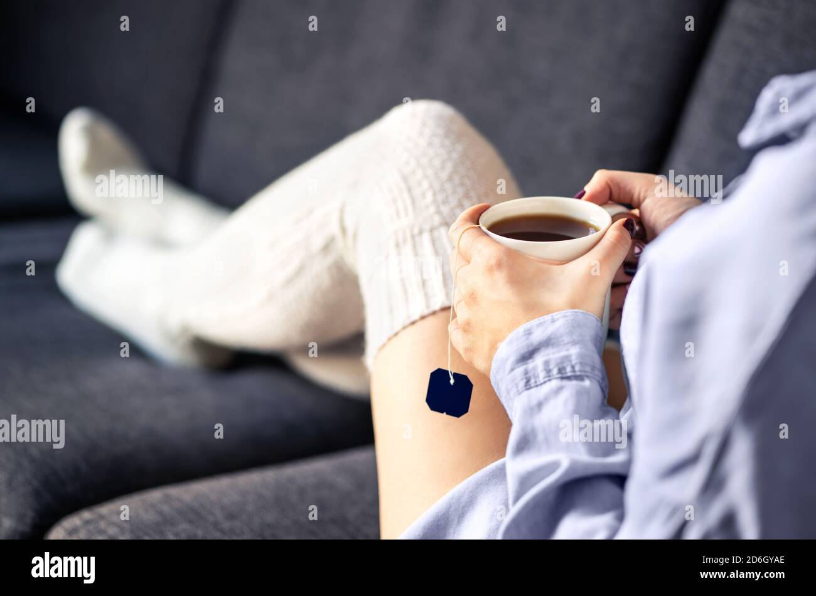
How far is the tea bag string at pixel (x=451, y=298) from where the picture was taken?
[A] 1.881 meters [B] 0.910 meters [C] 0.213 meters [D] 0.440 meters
B
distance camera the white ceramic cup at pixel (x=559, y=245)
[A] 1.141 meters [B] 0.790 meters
B
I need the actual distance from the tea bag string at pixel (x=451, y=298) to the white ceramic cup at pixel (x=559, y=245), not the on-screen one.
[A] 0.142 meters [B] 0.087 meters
A
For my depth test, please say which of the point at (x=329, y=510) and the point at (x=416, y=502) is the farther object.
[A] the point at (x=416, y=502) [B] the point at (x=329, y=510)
B
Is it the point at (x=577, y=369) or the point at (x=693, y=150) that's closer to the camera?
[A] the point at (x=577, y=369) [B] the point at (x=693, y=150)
A
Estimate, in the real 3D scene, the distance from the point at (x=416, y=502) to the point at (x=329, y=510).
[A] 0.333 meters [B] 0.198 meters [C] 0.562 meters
B
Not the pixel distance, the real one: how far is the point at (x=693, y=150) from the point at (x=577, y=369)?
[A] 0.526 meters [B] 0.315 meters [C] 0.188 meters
A
